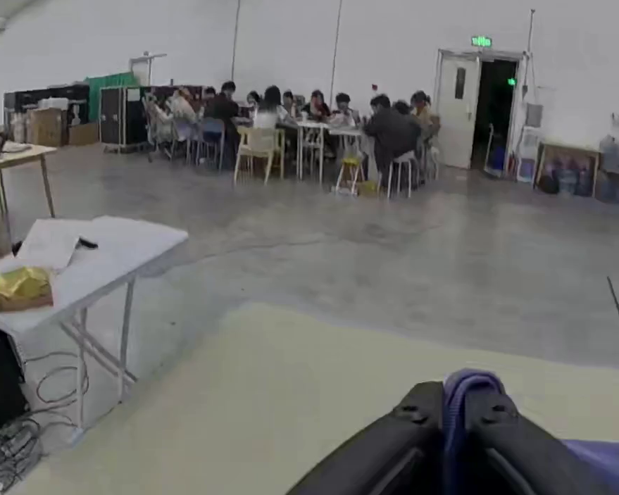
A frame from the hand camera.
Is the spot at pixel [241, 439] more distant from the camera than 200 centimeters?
No.
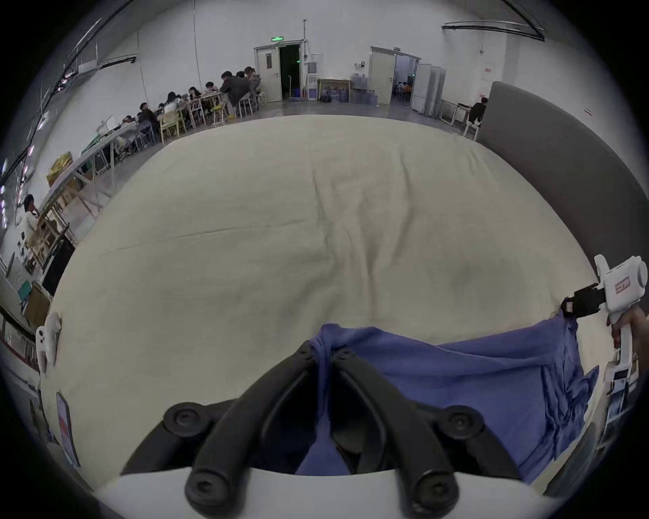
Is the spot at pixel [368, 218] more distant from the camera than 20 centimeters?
Yes.
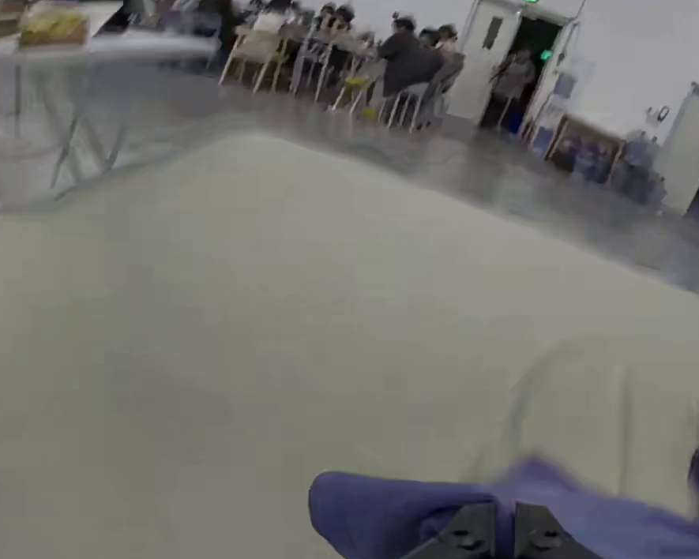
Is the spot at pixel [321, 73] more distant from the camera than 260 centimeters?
Yes.
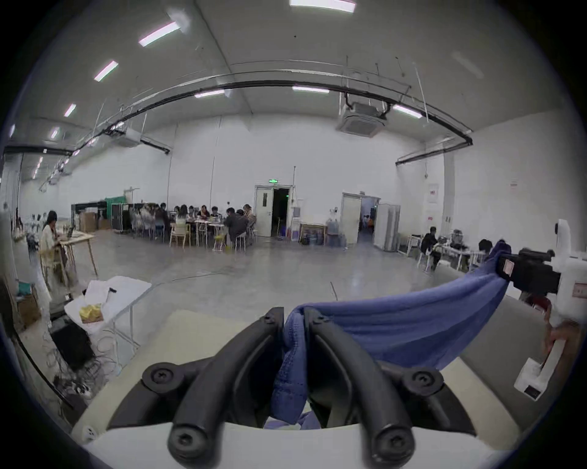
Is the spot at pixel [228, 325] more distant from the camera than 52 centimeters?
Yes.
